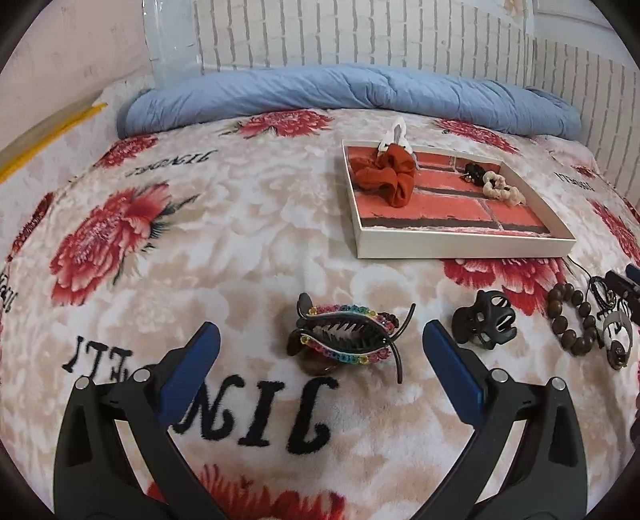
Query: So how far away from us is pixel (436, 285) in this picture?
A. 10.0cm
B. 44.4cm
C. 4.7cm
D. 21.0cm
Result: D
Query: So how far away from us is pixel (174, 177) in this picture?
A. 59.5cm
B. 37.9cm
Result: B
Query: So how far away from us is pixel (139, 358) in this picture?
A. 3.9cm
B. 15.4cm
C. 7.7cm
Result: B
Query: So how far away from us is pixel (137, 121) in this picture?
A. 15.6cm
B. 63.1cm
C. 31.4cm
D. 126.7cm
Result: B
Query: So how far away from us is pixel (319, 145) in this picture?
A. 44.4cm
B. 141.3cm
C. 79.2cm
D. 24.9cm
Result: A
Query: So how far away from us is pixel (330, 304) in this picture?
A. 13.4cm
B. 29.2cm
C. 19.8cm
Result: C
